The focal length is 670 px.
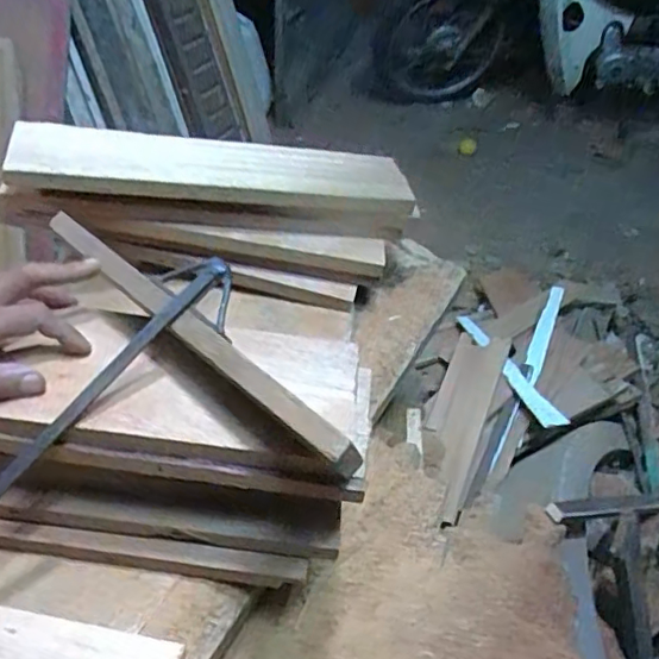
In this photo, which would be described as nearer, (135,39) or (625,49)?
(135,39)

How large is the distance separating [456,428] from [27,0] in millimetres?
1353

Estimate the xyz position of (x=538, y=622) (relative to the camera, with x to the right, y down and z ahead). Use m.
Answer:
(0.211, 0.296, 0.674)

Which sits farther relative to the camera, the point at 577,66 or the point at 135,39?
the point at 577,66

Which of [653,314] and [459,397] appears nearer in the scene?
[459,397]

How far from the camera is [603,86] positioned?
2.471 metres

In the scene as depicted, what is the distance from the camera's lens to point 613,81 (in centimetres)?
242.5

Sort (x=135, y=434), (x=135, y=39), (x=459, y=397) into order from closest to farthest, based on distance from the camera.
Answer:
(x=135, y=434)
(x=459, y=397)
(x=135, y=39)

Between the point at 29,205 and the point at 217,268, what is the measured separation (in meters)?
0.378

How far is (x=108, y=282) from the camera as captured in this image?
51.1 cm

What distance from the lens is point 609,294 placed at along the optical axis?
76.40 inches

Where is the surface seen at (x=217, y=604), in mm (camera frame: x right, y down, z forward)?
(-87, 213, 517)

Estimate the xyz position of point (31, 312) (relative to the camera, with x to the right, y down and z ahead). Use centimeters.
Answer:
(-20.8, -1.2, 46.8)

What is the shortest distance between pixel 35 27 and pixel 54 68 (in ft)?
0.299

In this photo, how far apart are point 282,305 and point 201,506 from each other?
12.67 inches

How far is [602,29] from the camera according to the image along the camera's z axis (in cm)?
236.2

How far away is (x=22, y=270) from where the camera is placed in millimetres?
468

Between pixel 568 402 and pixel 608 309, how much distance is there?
0.430 meters

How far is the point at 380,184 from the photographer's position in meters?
0.785

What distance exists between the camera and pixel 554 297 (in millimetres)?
1497

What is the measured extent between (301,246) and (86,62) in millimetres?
1127

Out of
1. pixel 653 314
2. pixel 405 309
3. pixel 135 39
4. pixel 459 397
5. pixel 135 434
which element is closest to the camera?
pixel 135 434

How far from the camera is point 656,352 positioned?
1.597 m
